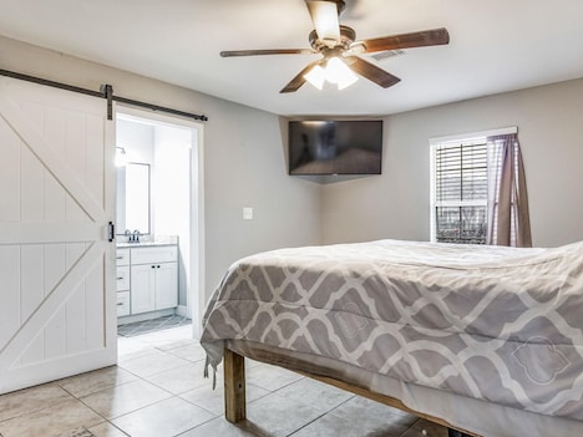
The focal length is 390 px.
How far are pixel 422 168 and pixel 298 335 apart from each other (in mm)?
3176

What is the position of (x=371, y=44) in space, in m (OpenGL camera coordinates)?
(0.44, 0.96, -2.20)

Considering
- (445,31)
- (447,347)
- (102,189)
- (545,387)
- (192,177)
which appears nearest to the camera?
(545,387)

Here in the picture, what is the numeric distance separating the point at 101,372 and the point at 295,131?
3.26m

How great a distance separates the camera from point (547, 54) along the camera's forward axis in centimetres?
301

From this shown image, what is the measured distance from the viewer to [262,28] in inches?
103

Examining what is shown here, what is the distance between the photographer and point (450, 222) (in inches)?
168

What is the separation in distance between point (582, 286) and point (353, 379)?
881mm

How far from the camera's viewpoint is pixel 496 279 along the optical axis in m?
1.28

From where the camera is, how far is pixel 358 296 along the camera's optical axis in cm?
160

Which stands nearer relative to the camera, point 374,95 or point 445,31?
point 445,31

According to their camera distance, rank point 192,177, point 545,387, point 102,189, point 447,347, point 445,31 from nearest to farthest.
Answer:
point 545,387, point 447,347, point 445,31, point 102,189, point 192,177

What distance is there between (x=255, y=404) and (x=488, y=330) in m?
1.64

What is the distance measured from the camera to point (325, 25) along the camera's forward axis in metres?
2.12

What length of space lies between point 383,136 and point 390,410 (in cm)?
324

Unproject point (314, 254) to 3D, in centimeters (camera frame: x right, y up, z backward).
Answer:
(12, -20, -209)

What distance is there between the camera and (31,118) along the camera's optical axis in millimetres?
2790

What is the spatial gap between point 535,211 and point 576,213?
0.32 m

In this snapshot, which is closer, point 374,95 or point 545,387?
point 545,387

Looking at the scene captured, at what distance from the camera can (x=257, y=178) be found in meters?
4.44

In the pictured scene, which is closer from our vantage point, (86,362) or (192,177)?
(86,362)

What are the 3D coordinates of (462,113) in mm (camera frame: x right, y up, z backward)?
(1779, 1082, -4128)

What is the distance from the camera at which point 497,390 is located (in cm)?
119
